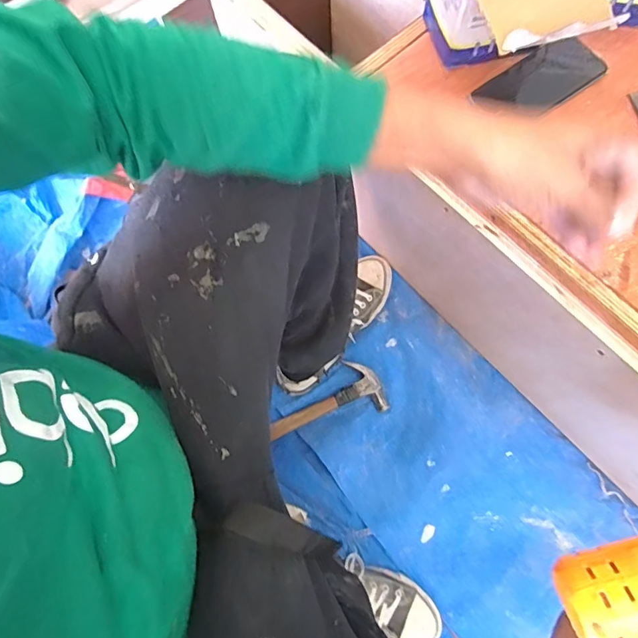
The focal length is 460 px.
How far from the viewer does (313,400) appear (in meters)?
0.79

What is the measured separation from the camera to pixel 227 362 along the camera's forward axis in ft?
1.33

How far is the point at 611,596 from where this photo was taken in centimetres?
25.1

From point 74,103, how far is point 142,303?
0.674 ft

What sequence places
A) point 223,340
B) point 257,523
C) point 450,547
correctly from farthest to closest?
point 450,547 → point 223,340 → point 257,523

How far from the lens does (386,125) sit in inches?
11.87

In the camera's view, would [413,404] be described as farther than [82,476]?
Yes

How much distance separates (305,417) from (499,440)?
1.038 ft

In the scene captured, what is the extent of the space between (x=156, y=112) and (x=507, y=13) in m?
0.35

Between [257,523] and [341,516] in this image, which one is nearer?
[257,523]

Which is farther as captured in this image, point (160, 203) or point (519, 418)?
point (519, 418)

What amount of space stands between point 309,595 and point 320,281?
303 millimetres

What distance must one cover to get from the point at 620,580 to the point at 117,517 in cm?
30.8

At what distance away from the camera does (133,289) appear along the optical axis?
43.1cm

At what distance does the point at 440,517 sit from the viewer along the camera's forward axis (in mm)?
730

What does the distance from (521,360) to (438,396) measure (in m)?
0.15

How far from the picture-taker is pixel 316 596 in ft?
1.25

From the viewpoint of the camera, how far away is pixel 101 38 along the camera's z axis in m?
0.26

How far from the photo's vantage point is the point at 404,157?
31.4 cm

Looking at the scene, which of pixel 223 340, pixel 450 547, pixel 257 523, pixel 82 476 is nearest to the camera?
pixel 82 476

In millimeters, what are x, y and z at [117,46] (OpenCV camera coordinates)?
(-119, -162, 267)

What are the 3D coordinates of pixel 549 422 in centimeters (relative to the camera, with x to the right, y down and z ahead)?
(38.0, 16.9, 75.0)

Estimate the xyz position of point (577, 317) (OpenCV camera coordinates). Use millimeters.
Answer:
(281, -2, 492)
